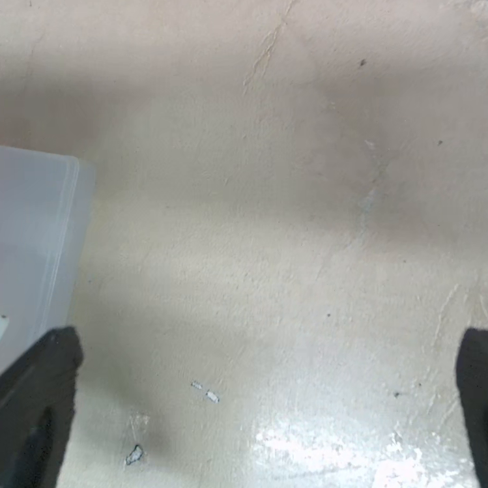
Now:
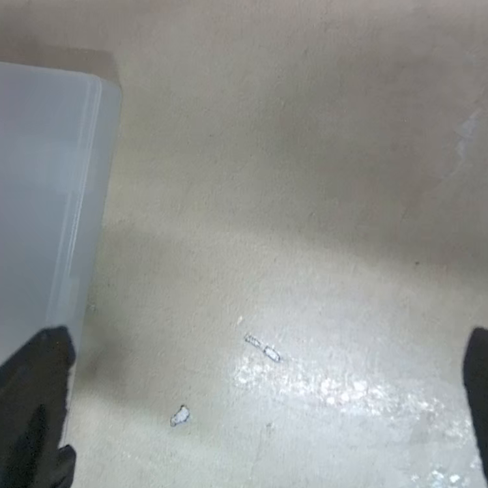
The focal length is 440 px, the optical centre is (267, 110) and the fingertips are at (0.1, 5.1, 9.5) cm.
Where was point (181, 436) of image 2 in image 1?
[135, 474]
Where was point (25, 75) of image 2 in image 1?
[17, 156]
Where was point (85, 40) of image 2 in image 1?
[68, 124]
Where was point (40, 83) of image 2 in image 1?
[29, 164]
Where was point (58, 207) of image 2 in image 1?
[39, 268]
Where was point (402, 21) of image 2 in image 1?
[318, 115]
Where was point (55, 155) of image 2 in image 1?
[39, 224]
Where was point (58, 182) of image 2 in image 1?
[40, 247]
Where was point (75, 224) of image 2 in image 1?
[53, 283]
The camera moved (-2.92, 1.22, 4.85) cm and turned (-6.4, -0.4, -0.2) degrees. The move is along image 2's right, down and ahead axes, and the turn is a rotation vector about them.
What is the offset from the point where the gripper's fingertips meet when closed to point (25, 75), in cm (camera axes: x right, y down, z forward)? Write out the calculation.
Same point in image 1: (17, 156)
Lens distortion: small, but non-square pixels can throw off triangulation
Estimated depth: about 22.7 cm
Right of the camera = (x - centre x) * depth / focal length = (25 - 267) * 22.7 / 440 = -12.5 cm
Down from the camera = (y - centre y) * depth / focal length = (75 - 110) * 22.7 / 440 = -1.8 cm
Offset = (right, down, depth) - fingertips = (-12.5, -1.8, 22.7) - (0.1, 5.1, 9.5) = (-12.6, -6.9, 13.2) cm
Would closing now pinch that exact spot? no
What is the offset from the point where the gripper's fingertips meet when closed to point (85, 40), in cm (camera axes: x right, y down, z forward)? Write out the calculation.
Same point in image 1: (68, 124)
Lens distortion: small, but non-square pixels can throw off triangulation
Estimated depth: about 24.2 cm
Right of the camera: about -10.0 cm
Down from the camera: about -3.6 cm
Offset = (right, down, depth) - fingertips = (-10.0, -3.6, 24.2) - (0.1, 5.1, 9.5) = (-10.1, -8.7, 14.7) cm
Would closing now pinch that exact spot? no
